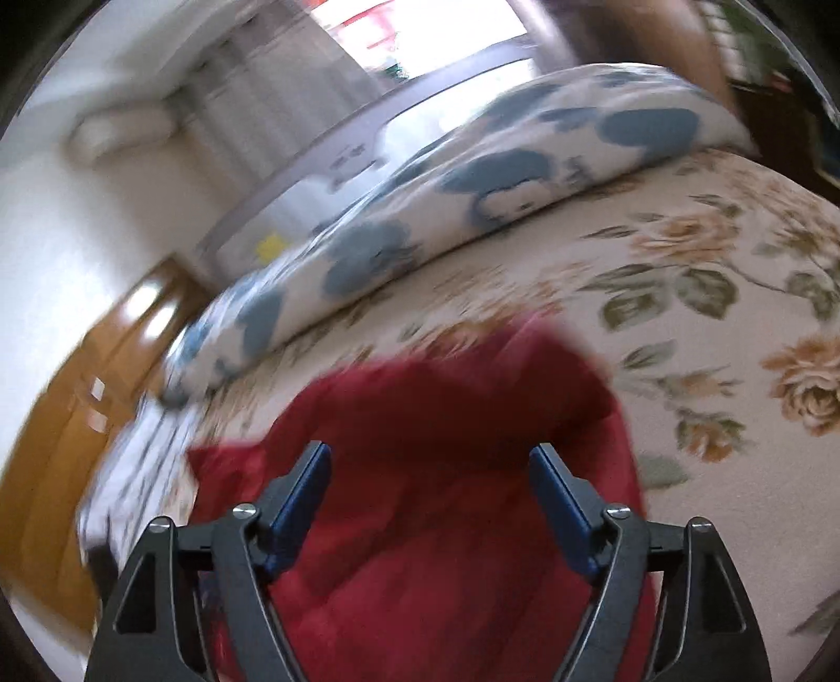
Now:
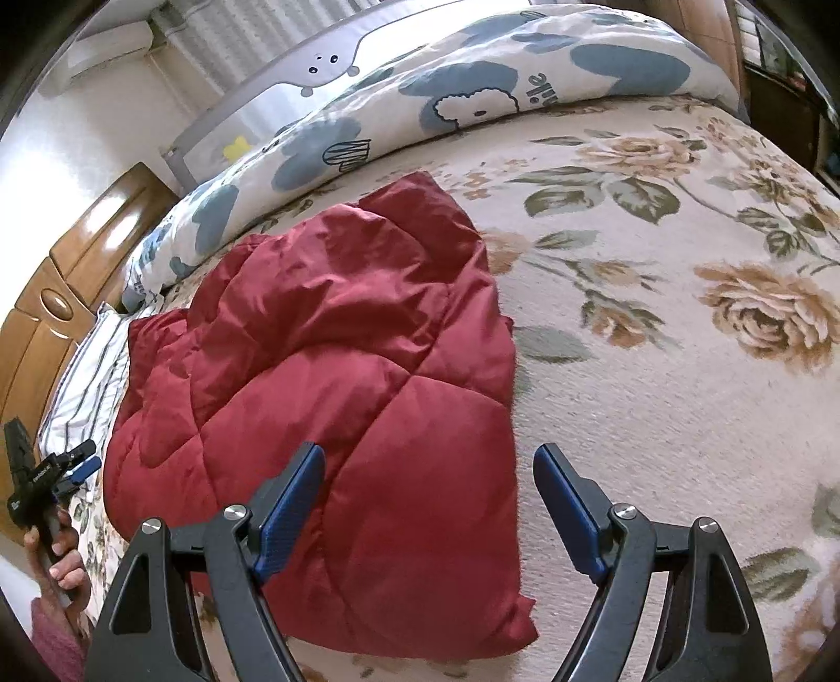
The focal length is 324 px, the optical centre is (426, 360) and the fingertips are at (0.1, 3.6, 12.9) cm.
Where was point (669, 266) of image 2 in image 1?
[741, 365]
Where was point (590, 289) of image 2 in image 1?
[680, 407]
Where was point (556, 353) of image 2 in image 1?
[660, 479]
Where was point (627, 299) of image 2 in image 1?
[712, 412]
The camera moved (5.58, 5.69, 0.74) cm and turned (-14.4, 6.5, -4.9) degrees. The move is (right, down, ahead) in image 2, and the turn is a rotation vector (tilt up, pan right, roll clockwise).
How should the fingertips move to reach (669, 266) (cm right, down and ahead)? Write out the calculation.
Same point in image 1: (741, 365)
Lens distortion: too large to triangulate
Estimated depth ≈ 20.6 cm
Right of the camera ≈ 20.4 cm
Down from the camera ≈ -7.8 cm
Offset = (right, down, depth) − fingertips = (20.4, -7.8, 20.6) − (0.1, 3.6, 12.9) = (20.3, -11.4, 7.7) cm
Would closing now pinch that exact spot? no
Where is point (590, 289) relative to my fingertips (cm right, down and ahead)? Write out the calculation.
Same point in image 1: (680, 407)
Lens distortion: too large to triangulate
Estimated depth ≈ 22.7 cm
Right of the camera ≈ 12.9 cm
Down from the camera ≈ -5.6 cm
Offset = (right, down, depth) − fingertips = (12.9, -5.6, 22.7) − (0.1, 3.6, 12.9) = (12.8, -9.2, 9.8) cm
Would closing now pinch that exact spot? no
